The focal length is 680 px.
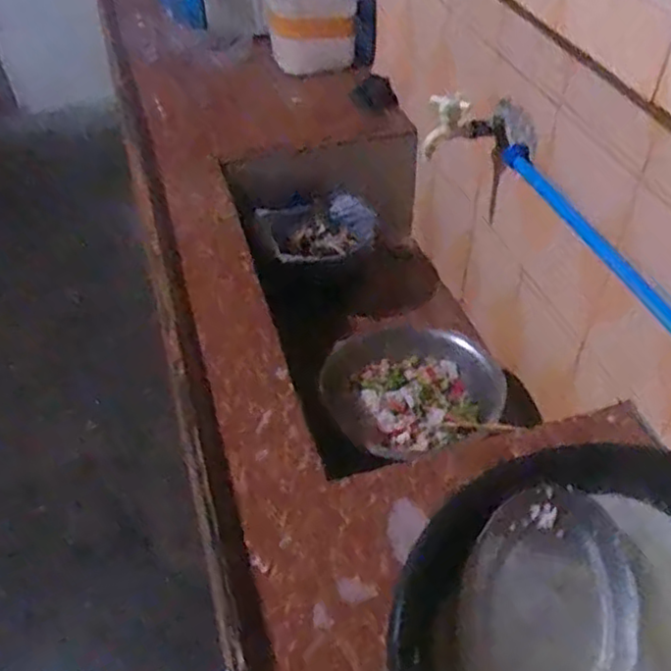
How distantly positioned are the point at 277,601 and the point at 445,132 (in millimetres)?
809

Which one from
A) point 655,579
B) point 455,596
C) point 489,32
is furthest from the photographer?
point 489,32

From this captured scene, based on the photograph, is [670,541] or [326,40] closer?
[670,541]

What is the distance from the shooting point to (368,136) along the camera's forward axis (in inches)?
63.09

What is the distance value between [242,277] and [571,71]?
0.598m

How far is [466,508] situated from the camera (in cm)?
67.5

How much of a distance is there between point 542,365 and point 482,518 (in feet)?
2.041

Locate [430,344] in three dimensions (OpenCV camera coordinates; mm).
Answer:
(184, 20, 1311)

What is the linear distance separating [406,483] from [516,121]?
0.624 metres

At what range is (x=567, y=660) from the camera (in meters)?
0.611

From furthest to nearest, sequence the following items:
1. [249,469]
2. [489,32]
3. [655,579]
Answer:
[489,32] → [249,469] → [655,579]

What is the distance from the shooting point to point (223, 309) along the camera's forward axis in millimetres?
1143

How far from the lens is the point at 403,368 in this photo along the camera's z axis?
1.292 metres

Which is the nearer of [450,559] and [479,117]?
[450,559]

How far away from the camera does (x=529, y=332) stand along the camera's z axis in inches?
48.59

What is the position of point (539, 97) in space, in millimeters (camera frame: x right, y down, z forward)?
(311, -359, 1065)

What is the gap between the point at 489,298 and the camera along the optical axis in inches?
52.13

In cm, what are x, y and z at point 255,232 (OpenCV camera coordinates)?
(-16.9, -21.5, 146.8)

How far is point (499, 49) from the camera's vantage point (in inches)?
44.10

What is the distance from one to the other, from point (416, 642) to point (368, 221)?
1.016m

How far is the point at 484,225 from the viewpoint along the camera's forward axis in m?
1.341

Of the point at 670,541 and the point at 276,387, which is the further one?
the point at 276,387

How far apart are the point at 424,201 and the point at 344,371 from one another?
1.807ft
